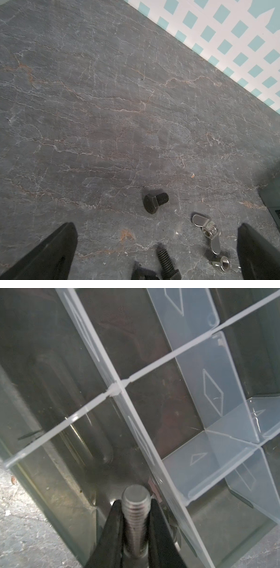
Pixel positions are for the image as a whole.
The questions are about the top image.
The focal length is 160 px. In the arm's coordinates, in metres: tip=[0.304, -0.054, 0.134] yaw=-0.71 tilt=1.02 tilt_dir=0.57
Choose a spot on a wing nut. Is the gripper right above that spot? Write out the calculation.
Wing nut: at (205, 226)
Going straight down, the gripper lands at: (107, 234)
Error right in the image ~ 0.140 m
Error up in the image ~ 0.008 m
Image right, in the arm's axes = (cos(yaw), sin(yaw)) = (cos(-0.71), sin(-0.71)) = (0.758, -0.652)
Image up, in the arm's axes = (-sin(yaw), cos(yaw)) = (0.652, 0.758)
Move = error right * image right + error up * image up = 0.140 * (0.758, -0.652) + 0.008 * (0.652, 0.758) = (0.111, -0.085) m
Target = tip + move = (0.304, -0.054) + (0.111, -0.085) = (0.415, -0.139) m
Length of the move = sqrt(0.111**2 + (-0.085)**2) = 0.140 m
Lined up (within 0.02 m)? 0.140 >= 0.02, so no
